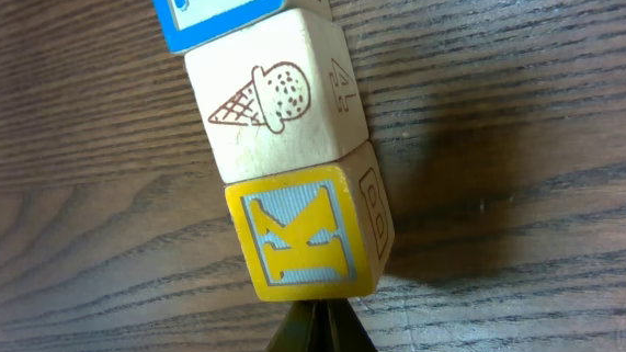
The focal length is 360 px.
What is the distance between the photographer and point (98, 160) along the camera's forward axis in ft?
0.454

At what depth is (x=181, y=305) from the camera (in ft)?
0.465

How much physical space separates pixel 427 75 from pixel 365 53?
0.017 m

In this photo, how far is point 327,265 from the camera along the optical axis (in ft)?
0.256

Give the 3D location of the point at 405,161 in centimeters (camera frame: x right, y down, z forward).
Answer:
(2.5, -0.4, 9.8)

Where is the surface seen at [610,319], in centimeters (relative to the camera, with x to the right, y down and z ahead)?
(7.6, 3.7, 8.9)

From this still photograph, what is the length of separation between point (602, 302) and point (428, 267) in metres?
0.043

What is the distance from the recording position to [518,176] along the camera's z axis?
3.50 inches

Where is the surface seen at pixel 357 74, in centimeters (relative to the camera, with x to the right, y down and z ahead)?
(1.2, -2.8, 9.6)

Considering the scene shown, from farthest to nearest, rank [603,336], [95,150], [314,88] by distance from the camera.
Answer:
[95,150] → [603,336] → [314,88]

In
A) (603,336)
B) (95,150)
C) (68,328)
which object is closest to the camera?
(603,336)

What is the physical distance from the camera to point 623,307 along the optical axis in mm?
88

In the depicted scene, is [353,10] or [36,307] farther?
[36,307]

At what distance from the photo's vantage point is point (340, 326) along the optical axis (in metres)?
0.069

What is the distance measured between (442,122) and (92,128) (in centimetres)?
12.5

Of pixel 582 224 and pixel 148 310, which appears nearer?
pixel 582 224

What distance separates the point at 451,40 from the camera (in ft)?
0.283

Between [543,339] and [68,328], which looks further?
[68,328]

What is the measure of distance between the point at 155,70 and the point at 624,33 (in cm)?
12.8

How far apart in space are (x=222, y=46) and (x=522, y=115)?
0.072m

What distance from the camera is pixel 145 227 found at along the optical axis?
13.8 centimetres

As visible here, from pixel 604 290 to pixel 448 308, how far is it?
39 millimetres

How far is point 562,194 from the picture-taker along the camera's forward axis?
86 mm
